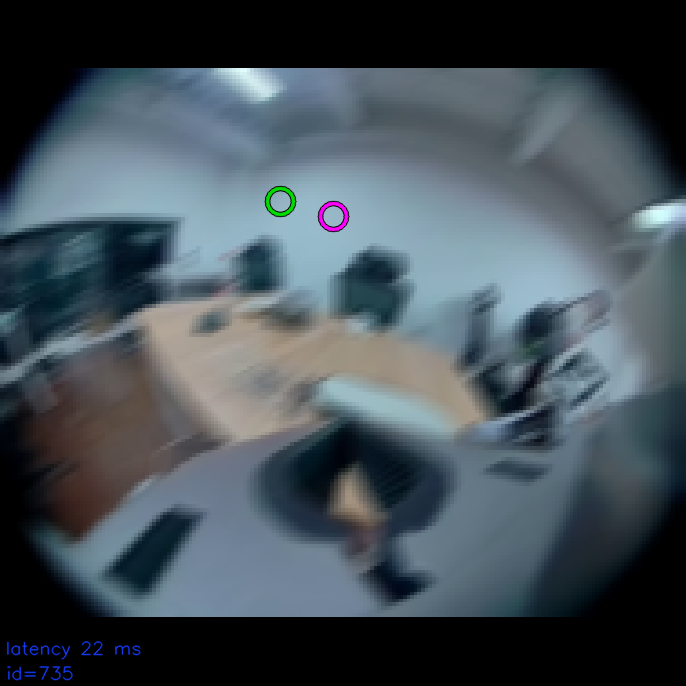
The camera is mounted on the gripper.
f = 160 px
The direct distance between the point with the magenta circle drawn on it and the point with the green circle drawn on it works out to 813 millimeters.
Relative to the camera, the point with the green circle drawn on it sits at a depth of 1576 millimeters.
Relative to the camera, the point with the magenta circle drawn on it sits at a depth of 1478 millimeters.
